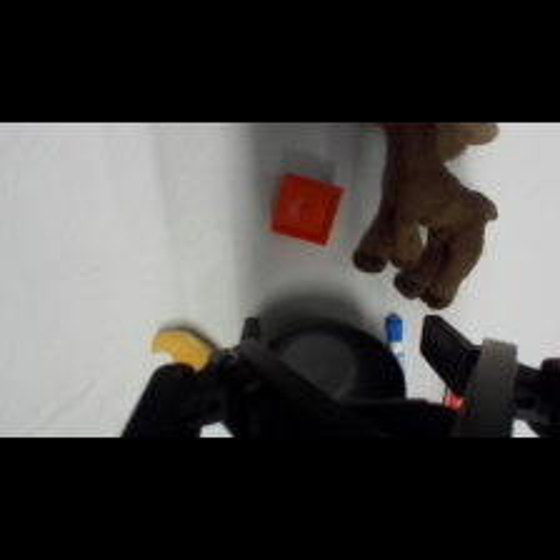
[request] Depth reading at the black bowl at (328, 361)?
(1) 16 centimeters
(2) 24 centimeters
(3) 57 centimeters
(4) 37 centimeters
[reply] 4
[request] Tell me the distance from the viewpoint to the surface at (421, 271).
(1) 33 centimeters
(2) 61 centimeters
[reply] 1
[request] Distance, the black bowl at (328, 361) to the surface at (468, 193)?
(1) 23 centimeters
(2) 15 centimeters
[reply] 1
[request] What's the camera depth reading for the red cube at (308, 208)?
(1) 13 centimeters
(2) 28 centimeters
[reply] 2
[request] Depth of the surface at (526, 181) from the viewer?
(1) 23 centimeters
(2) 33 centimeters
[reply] 2
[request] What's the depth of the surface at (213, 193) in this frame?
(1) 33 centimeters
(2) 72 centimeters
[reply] 1
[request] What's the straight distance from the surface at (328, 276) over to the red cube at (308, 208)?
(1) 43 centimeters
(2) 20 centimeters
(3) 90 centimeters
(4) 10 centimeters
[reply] 4
